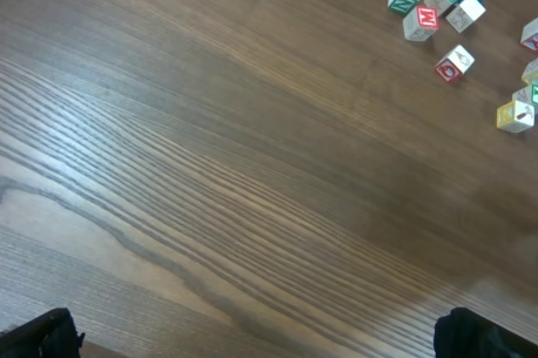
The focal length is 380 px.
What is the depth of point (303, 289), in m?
0.41
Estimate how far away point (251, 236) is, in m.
0.41
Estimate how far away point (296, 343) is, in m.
0.40
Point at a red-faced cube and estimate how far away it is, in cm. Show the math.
Pixel: (422, 19)
Edge pixels: (403, 23), (438, 23)
Apparent size = 438 - 403 = 35 px
Actual size ≈ 4.3 cm
Distance from the camera = focal length × actual size / apparent size = 380 × 4.3 / 35 = 46.7 cm
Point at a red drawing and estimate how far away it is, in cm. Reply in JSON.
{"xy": [445, 68], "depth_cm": 49.4}
